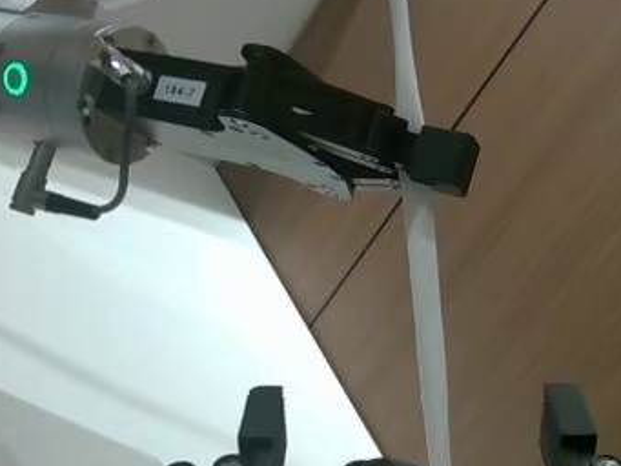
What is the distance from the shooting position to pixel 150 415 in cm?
52.7

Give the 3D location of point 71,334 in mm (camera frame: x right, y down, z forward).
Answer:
(-179, 77, 555)

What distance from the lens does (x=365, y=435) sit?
67.6 cm

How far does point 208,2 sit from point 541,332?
0.586 m

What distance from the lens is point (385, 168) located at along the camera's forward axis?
241 millimetres

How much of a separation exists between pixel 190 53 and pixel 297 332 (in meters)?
0.400

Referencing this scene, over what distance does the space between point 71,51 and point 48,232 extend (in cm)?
40.5

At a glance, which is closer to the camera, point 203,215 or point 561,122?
point 561,122

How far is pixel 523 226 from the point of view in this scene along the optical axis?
0.614m

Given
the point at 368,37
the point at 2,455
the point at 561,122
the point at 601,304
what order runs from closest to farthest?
the point at 2,455, the point at 601,304, the point at 561,122, the point at 368,37

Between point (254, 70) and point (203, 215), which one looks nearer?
point (254, 70)

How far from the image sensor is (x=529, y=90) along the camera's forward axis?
63.9 cm

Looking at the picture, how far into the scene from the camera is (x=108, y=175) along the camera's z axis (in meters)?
0.806

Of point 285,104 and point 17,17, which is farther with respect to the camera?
point 17,17

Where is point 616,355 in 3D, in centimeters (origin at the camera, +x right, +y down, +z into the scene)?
(22.9, 9.2, 51.6)

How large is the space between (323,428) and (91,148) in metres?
0.424

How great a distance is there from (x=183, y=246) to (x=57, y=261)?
0.172m

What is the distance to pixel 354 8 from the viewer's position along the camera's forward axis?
2.888ft

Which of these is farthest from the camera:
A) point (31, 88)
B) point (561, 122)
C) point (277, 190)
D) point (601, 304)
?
point (277, 190)

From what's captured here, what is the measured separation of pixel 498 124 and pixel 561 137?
0.075 metres

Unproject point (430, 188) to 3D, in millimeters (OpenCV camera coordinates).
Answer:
(41, -15, 242)

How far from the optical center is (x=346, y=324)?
754 mm

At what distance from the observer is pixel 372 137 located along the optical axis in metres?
0.224
